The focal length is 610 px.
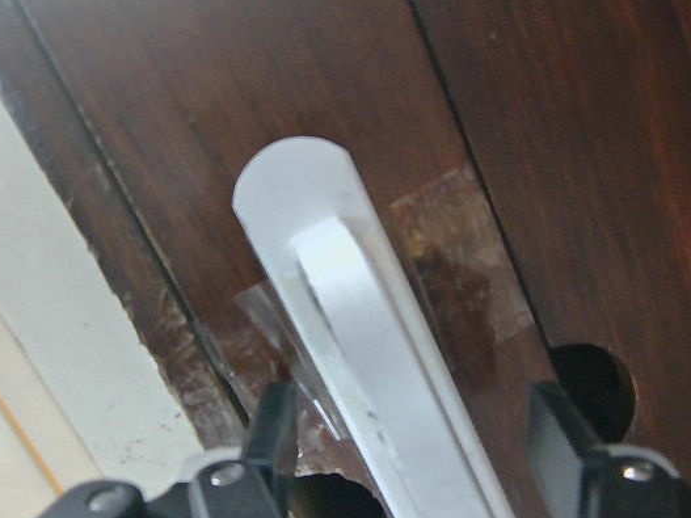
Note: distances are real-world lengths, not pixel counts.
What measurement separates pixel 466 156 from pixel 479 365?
55mm

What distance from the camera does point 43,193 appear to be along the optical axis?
14.8 centimetres

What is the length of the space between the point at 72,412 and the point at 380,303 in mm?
92

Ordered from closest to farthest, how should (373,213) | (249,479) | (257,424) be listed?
(249,479), (257,424), (373,213)

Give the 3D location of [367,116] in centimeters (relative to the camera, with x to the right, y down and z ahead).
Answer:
(0.5, -3.4, 14.6)

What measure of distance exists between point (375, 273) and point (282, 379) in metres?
0.049

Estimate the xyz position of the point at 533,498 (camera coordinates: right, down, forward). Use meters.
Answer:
(0.053, 0.068, 0.174)

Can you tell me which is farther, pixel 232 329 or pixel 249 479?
pixel 232 329

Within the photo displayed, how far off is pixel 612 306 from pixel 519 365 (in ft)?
0.099

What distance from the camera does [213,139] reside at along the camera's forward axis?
143 mm

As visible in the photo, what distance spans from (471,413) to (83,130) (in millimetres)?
120

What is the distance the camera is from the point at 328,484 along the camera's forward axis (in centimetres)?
17.3

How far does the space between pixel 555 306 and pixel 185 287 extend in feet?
0.314

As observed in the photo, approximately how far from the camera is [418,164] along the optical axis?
0.491 ft

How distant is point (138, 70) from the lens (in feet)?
0.452

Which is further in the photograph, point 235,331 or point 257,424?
point 235,331

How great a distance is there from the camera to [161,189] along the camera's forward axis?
144 millimetres

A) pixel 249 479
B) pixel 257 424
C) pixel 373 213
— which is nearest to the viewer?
pixel 249 479

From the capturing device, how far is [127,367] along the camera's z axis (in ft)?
0.521

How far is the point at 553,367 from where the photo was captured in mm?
168

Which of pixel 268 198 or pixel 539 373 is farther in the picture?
pixel 539 373

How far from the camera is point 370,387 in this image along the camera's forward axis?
4.79 inches

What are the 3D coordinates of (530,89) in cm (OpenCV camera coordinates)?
(4.6, -4.2, 14.9)
